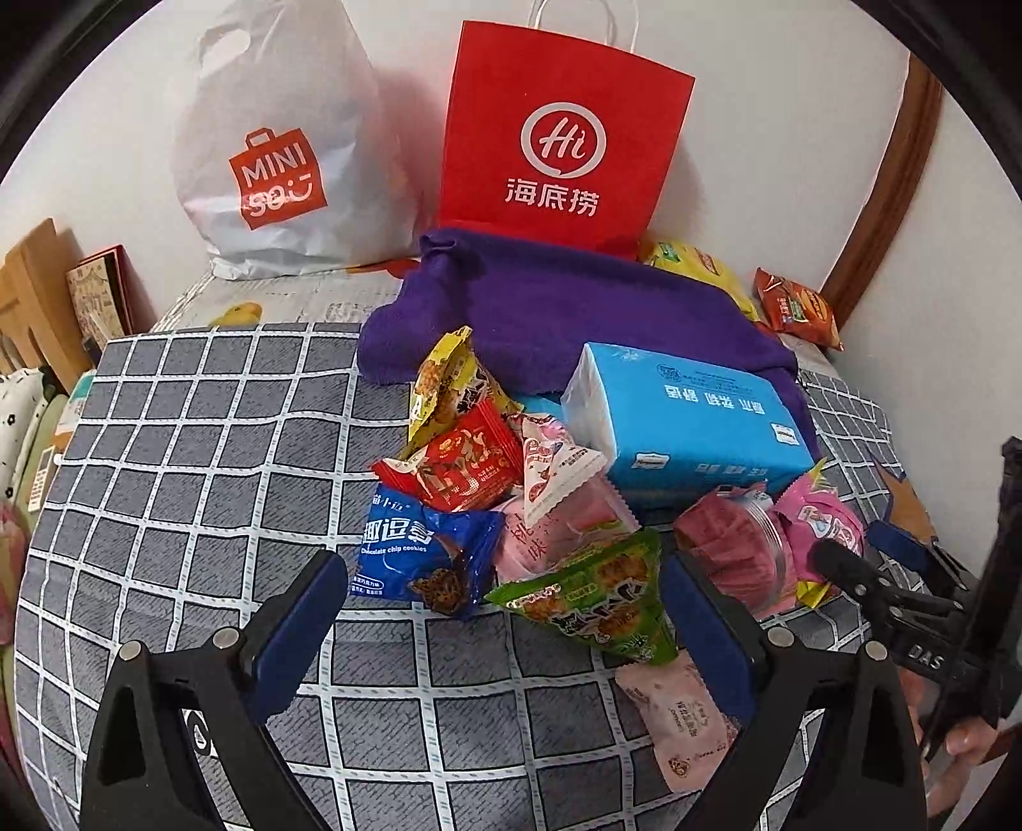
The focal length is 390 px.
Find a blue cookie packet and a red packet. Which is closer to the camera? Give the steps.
Blue cookie packet: at (416, 552), depth ≈ 16.2 cm
Red packet: at (466, 468), depth ≈ 18.8 cm
Comparison: 16.2 < 18.8
Closer: blue cookie packet
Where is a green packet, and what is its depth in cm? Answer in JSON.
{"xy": [601, 598], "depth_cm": 14.1}
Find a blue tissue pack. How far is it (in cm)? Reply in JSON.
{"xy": [679, 428], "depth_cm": 18.9}
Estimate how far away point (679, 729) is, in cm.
11.8
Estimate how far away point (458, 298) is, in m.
0.30
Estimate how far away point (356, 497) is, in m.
0.20
